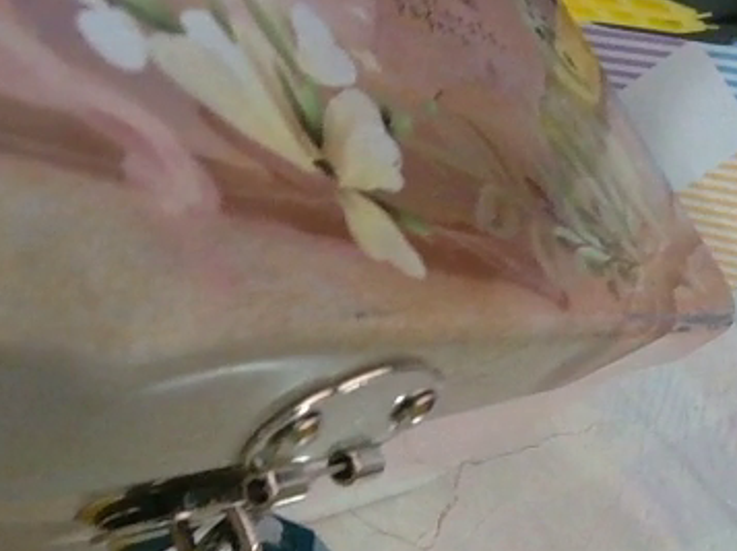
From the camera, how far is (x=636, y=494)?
281mm

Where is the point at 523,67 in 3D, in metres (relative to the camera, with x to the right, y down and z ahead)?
(0.025, -0.033, 0.131)

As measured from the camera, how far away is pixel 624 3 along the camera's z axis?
194 mm

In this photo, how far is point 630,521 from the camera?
0.874 feet

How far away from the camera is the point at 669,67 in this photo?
0.600 m

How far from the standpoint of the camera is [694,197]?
23.92 inches

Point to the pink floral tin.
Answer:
(100, 128)

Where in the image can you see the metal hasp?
[306,438]

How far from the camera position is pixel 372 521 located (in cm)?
17.5

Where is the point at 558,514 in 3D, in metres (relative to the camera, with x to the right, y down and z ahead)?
(0.057, 0.072, 0.234)

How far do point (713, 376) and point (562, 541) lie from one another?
0.818ft

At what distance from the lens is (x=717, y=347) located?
0.477m

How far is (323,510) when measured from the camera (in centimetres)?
16.6
